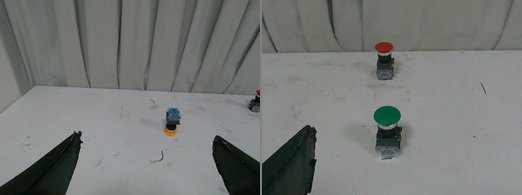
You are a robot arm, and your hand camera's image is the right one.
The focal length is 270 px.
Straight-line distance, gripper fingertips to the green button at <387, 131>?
Around 294 mm, I'd say.
